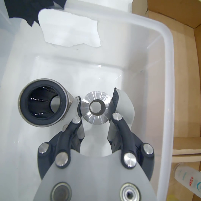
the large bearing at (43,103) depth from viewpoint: 12.9cm.
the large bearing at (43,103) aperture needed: 5.1cm.
